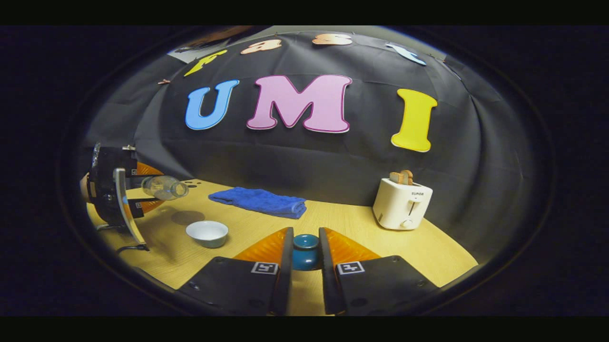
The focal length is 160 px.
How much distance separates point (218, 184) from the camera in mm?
693

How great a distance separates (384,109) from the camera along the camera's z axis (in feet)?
1.527

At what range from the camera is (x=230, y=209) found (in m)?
0.450

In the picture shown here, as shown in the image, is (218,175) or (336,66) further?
(218,175)

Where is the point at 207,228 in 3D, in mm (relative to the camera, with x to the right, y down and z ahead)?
(-208, 128, 254)

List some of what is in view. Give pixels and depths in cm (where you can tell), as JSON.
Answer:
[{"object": "folded blue towel", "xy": [259, 202], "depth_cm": 52.2}, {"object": "white toaster", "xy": [402, 204], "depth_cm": 32.6}, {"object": "blue teacup lid", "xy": [306, 251], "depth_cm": 11.2}, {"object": "wooden table", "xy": [427, 251]}, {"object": "white teacup", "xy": [207, 232], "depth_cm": 24.7}, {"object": "round brown coaster", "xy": [187, 218], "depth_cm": 32.0}]

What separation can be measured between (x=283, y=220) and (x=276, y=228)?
6.1 centimetres

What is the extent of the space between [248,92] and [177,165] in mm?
665

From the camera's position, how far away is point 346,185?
566 mm

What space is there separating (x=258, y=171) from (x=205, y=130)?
0.379 meters

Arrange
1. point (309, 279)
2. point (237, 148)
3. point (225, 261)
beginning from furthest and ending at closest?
point (237, 148) → point (309, 279) → point (225, 261)

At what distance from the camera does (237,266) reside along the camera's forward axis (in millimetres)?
63

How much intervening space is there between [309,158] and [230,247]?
1.401 feet

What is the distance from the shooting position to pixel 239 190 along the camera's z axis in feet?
1.918

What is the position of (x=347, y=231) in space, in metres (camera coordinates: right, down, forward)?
(0.112, 0.174, 0.372)

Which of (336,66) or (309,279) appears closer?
(309,279)

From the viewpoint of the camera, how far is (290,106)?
52.1 cm

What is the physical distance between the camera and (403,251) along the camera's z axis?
249 millimetres
